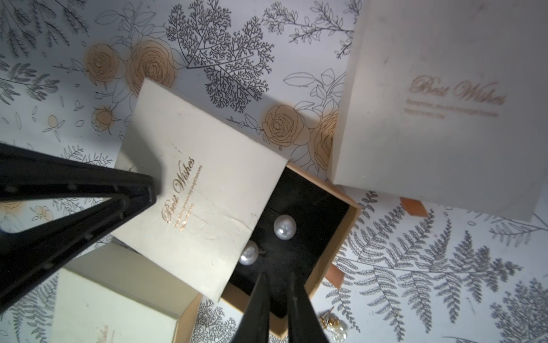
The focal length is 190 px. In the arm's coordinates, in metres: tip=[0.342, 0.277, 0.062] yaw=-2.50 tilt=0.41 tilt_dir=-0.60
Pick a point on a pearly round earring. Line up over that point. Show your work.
Pearly round earring: pixel (284, 223)
Where the gripper would land: (284, 253)
Offset right in the picture ≈ 0.001 m
Offset up in the picture ≈ 0.021 m
Picture right, in the arm's axes = (cos(yaw), sin(yaw)) = (cos(-2.50), sin(-2.50)) = (-0.801, -0.598)
Picture up, in the arm's axes = (-sin(yaw), cos(yaw)) = (0.598, -0.801)
Move = offset right × picture right + offset up × picture up = 0.001 × (-0.801, -0.598) + 0.021 × (0.598, -0.801) = (0.012, -0.017) m
Target = tip + move = (0.342, 0.277) + (0.012, -0.017) = (0.354, 0.260) m
Distance to move = √(0.012² + (-0.017)²) = 0.021 m
Lined up before moving (within 0.02 m)? 0.021 ≥ 0.02, so no
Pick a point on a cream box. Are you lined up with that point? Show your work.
Cream box: pixel (122, 301)
Where the gripper would land: (284, 253)
Offset right in the picture ≈ -0.104 m
Offset up in the picture ≈ -0.031 m
Picture right, in the arm's axes = (cos(yaw), sin(yaw)) = (cos(-2.50), sin(-2.50)) = (-0.801, -0.598)
Picture up, in the arm's axes = (-sin(yaw), cos(yaw)) = (0.598, -0.801)
Move = offset right × picture right + offset up × picture up = -0.104 × (-0.801, -0.598) + (-0.031) × (0.598, -0.801) = (0.065, 0.087) m
Target = tip + move = (0.342, 0.277) + (0.065, 0.087) = (0.407, 0.364) m
Distance to move = √(0.065² + 0.087²) = 0.109 m
Lined up (within 0.02 m)? 0.109 ≥ 0.02, so no
